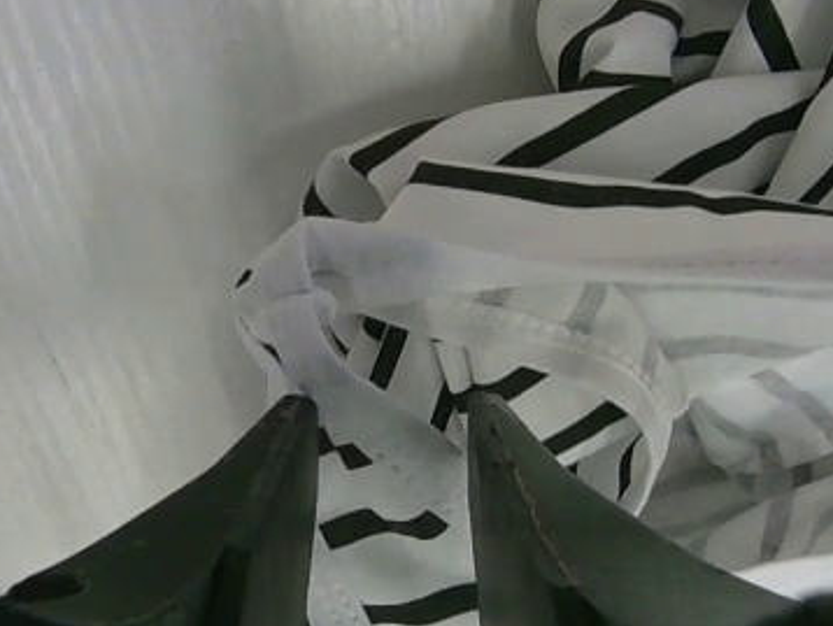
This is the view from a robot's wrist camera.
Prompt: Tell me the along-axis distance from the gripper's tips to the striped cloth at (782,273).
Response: Roughly 1.4 centimetres.

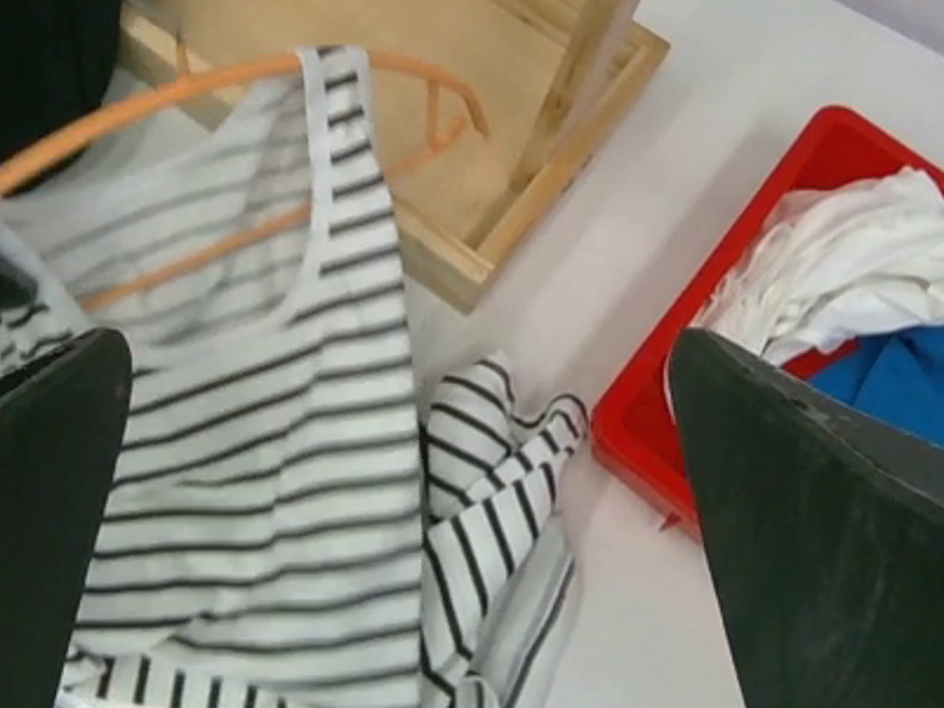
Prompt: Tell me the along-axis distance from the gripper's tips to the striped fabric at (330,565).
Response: Roughly 8.6 centimetres.

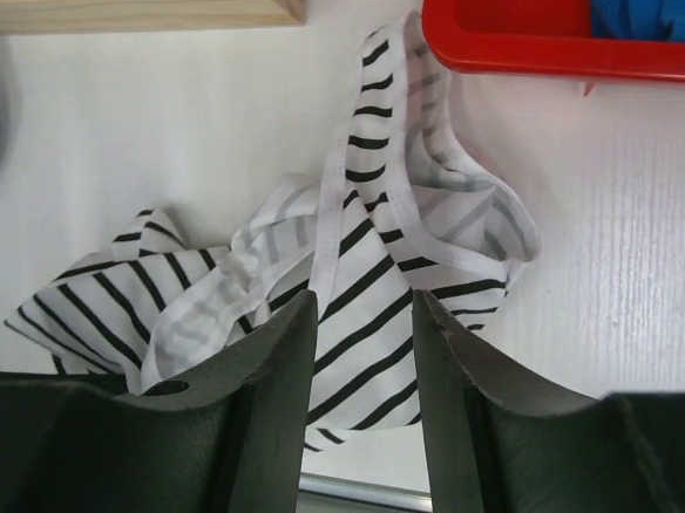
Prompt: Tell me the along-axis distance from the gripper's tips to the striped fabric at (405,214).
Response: Roughly 6.3 centimetres.

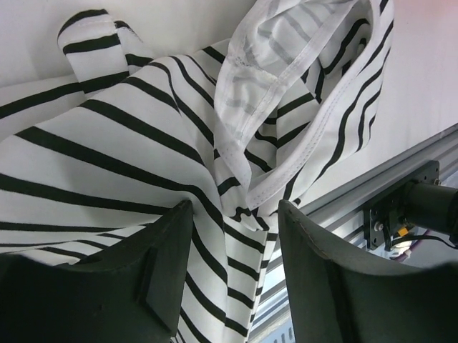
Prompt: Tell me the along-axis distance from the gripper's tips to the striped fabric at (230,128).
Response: Roughly 3.9 centimetres.

